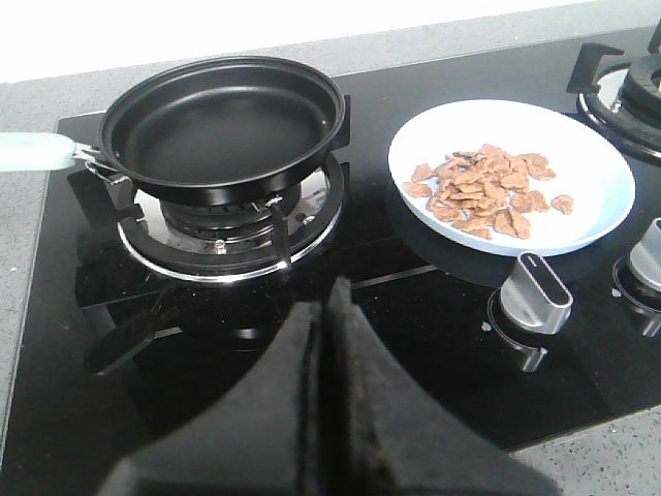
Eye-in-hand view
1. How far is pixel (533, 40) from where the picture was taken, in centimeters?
Approximately 61.8cm.
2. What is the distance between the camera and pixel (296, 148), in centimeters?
Approximately 35.3cm.
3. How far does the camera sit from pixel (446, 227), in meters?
Approximately 0.353m.
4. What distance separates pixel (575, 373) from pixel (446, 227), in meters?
Approximately 0.119m.
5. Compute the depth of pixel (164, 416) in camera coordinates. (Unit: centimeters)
Approximately 28.4cm.
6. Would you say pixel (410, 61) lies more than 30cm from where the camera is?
Yep.
